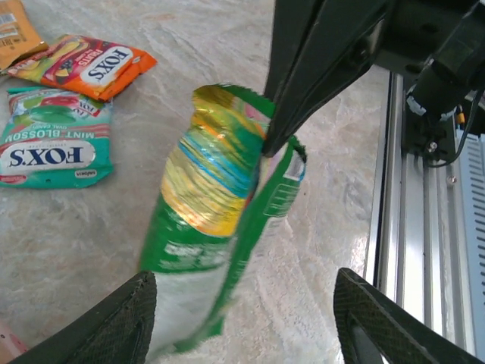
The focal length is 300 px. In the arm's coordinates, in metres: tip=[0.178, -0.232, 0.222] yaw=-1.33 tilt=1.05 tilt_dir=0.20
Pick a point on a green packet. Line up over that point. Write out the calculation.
Green packet: pixel (216, 190)
Spot straight below the gripper: (229, 343)
Error right in the image ≈ -0.011 m
Error up in the image ≈ 0.039 m
Image right, in the arm's axes = (cos(yaw), sin(yaw)) = (cos(-1.33), sin(-1.33)) = (0.238, -0.971)
Image up, in the arm's axes = (-sin(yaw), cos(yaw)) = (0.971, 0.238)
Move = error right × image right + error up × image up = -0.011 × (0.238, -0.971) + 0.039 × (0.971, 0.238) = (0.035, 0.020) m
Target = tip + move = (0.178, -0.232) + (0.035, 0.020) = (0.213, -0.212) m
Length of the move = √(0.035² + 0.020²) = 0.040 m
Already lined up (within 0.02 m)? 0.040 ≥ 0.02, so no
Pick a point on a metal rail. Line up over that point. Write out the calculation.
Metal rail: pixel (424, 251)
Spot straight below the gripper: (229, 343)
Error right in the image ≈ 0.220 m
Error up in the image ≈ 0.091 m
Image right, in the arm's axes = (cos(yaw), sin(yaw)) = (cos(-1.33), sin(-1.33)) = (0.238, -0.971)
Image up, in the arm's axes = (-sin(yaw), cos(yaw)) = (0.971, 0.238)
Move = error right × image right + error up × image up = 0.220 × (0.238, -0.971) + 0.091 × (0.971, 0.238) = (0.141, -0.192) m
Target = tip + move = (0.178, -0.232) + (0.141, -0.192) = (0.319, -0.424) m
Length of the move = √(0.141² + (-0.192)²) = 0.238 m
Already lined up (within 0.02 m)? 0.238 ≥ 0.02, so no
